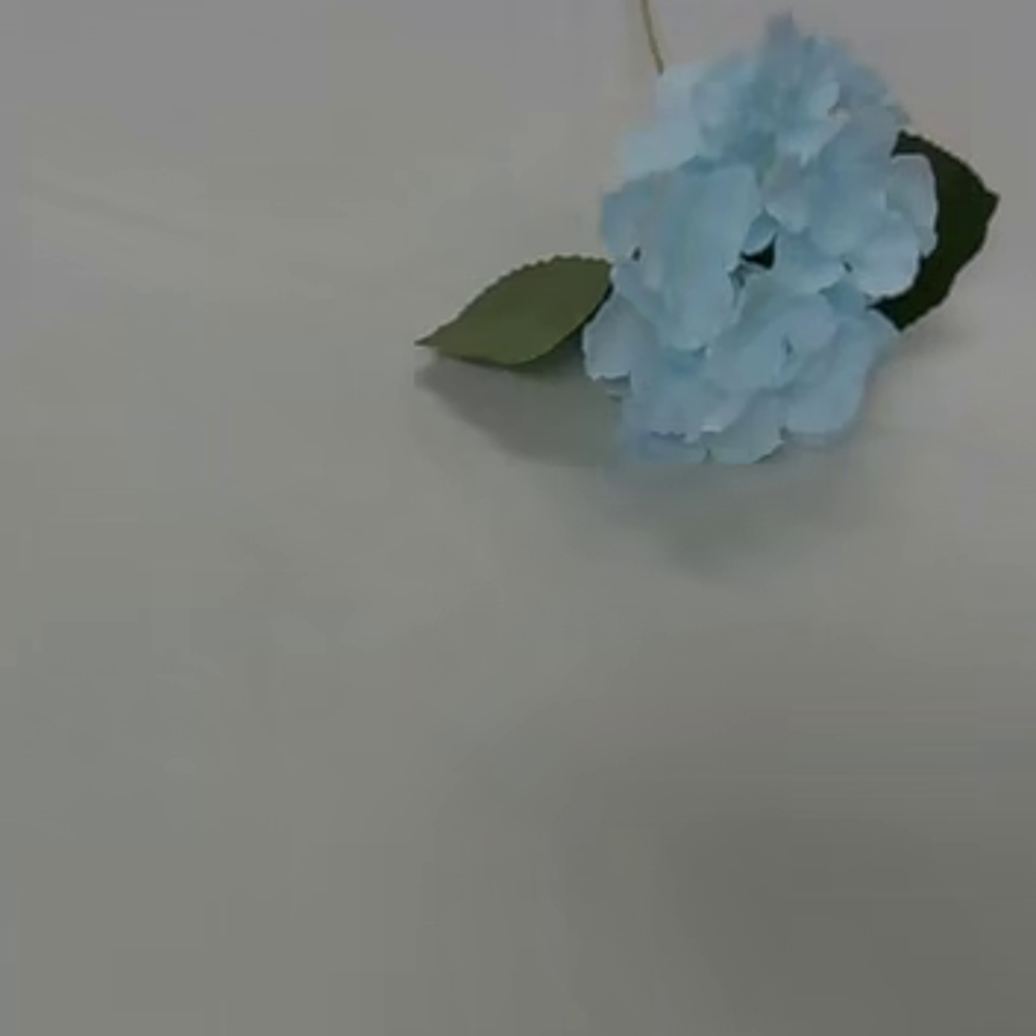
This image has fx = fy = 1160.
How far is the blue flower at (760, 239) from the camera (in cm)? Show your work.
Physical size ≈ 15.2 cm
Edges: (669, 455), (841, 50)
Apparent size = √((841 - 669)² + (455 - 50)²) = 440 px
Distance = focal length · physical size / apparent size = 1160 · 15.2 / 440 = 40.1 cm
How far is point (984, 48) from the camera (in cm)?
54.6
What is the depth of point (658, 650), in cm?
43.1
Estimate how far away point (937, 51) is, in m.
0.542
